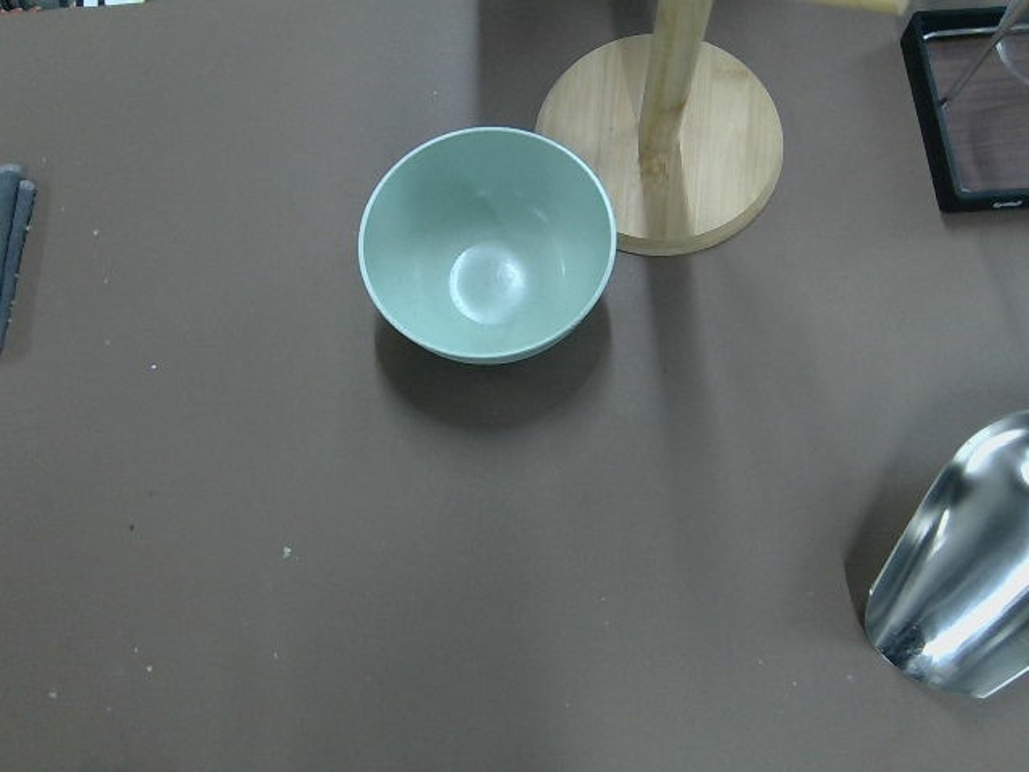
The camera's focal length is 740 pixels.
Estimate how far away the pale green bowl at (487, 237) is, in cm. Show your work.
Real span ~ 13.2 cm
Edges: (377, 188), (597, 298)
Span in the image = sqrt((597 - 377)**2 + (298 - 188)**2) = 246 px
Depth = focal length * real span / span in the image = 740 * 13.2 / 246 = 39.7 cm
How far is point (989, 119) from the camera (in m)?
0.447
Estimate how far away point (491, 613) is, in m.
0.385
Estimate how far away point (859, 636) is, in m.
0.372
